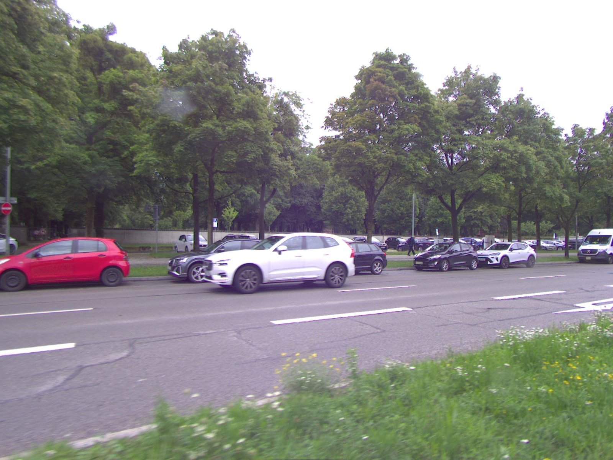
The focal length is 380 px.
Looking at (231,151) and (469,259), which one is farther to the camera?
(469,259)

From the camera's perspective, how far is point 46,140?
1428cm

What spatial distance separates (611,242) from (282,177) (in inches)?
1061

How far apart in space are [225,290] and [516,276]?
1124 cm

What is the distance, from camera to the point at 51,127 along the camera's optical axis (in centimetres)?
1224

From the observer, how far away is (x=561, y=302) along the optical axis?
27.3 ft

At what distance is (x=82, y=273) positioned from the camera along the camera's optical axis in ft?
37.5

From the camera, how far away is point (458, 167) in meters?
25.4

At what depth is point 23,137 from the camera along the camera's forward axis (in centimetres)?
1318

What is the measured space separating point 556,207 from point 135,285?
32923 mm

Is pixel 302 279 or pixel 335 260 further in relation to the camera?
pixel 302 279

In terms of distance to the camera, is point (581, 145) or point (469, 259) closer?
point (469, 259)

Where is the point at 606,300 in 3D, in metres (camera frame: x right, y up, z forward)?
(6.93, -1.56, 8.65)

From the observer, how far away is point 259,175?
15910mm

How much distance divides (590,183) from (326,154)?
23.1 metres

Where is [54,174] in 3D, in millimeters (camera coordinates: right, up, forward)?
(-18196, 3823, 27394)

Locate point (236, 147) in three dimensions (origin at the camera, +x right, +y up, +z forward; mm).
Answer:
(-2529, 2884, 13703)

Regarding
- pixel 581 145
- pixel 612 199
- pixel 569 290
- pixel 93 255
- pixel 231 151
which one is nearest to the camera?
pixel 569 290

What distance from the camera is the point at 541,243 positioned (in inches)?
1795

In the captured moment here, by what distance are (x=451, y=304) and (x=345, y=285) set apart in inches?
155

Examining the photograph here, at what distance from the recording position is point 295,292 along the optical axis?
9856 millimetres

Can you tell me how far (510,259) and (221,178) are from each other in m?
18.6

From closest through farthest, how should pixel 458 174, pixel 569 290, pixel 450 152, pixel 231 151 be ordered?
1. pixel 569 290
2. pixel 231 151
3. pixel 458 174
4. pixel 450 152
